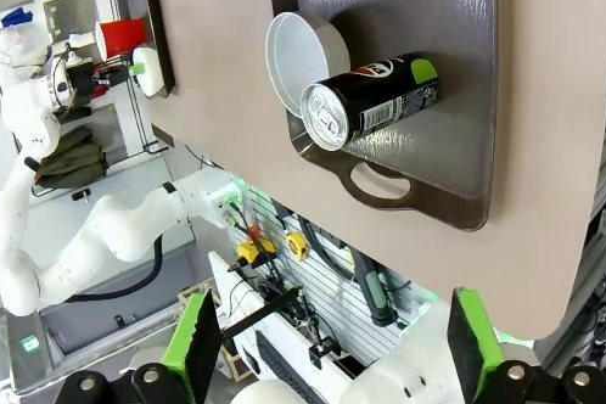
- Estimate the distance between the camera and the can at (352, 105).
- 0.309 m
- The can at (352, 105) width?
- 0.049 m
